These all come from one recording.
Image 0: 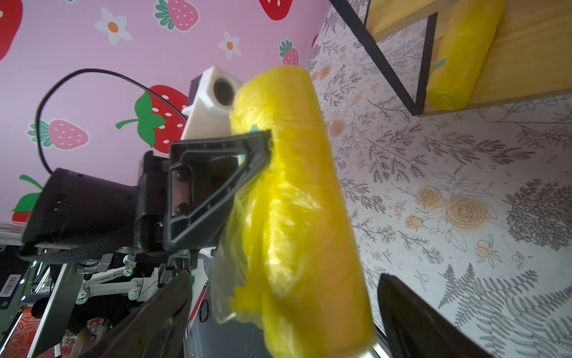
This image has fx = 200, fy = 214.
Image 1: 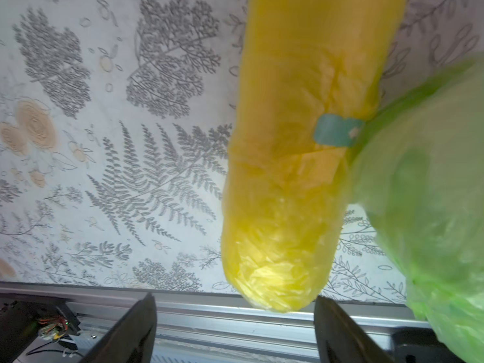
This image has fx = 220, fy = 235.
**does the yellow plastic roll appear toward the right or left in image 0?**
right

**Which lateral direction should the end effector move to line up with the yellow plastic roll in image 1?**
right

